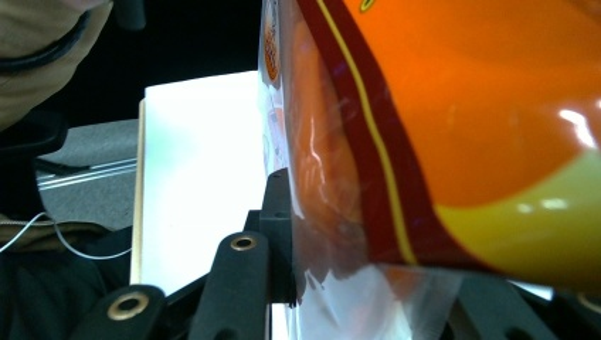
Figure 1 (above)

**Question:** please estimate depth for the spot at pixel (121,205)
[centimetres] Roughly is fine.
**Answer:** 119

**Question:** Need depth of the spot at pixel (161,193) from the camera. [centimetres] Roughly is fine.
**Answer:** 34

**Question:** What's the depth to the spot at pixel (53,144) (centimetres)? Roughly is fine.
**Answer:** 40

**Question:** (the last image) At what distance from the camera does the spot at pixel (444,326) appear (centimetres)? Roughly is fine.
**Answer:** 6

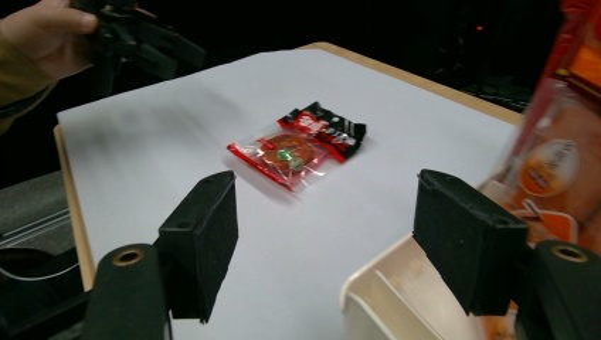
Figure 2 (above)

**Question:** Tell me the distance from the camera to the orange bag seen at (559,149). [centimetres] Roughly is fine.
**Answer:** 18

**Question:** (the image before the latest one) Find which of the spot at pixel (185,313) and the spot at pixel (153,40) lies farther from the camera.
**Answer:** spot at pixel (153,40)

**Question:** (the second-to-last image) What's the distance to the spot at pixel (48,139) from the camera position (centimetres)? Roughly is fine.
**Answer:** 39

